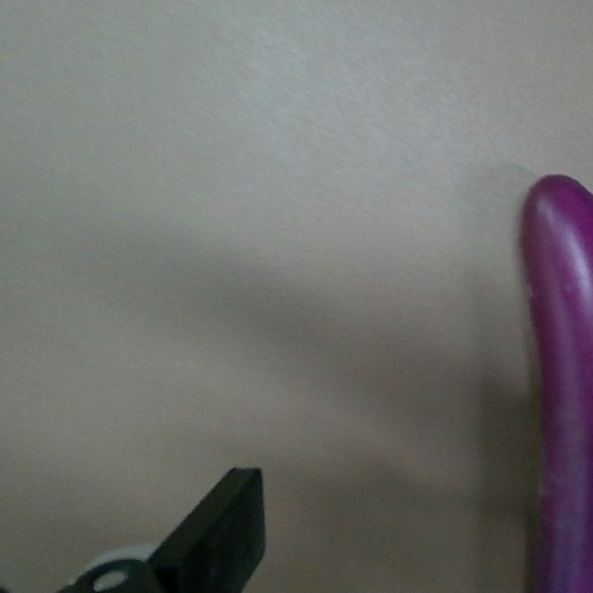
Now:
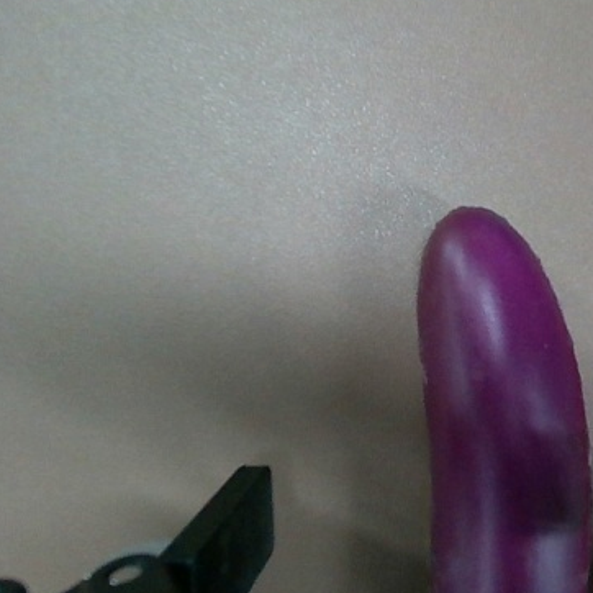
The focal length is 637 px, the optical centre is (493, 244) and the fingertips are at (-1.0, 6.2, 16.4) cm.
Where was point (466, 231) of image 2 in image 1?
[553, 194]
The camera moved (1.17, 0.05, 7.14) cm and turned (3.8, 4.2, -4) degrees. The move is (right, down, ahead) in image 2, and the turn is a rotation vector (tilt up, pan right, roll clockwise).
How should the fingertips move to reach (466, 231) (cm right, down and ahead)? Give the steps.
In image 1: (553, 194)
Lens distortion: small
With the camera's turn undone = (553, 194) rotated by (-3.8, -4.2, 4) degrees = (508, 239)
Parallax in x = 508 − 466 = 42 px
Pixels from centre = 508 − 493 = 15 px
Depth = (focal length × move right − pixels from centre × move ahead) / parallax = (637 × 1.17 − 15 × 7.14) / 42 = (745.29 − 107.1) / 42 = 638.19 / 42 = 15.2 cm
Right of the camera = (x − centre x) × depth / focal length = (466 − 493) × 15.2 / 637 = -0.6 cm
Down from the camera = (y − centre y) × depth / focal length = (231 − 244) × 15.2 / 637 = -0.3 cm
From the fingertips = (right, down, depth) − fingertips = (-0.6, -0.3, 15.2) − (-1.0, 6.2, 16.4) = (0.4, -6.5, -1.2) cm
If I closed now, would that point be between the fingertips? no
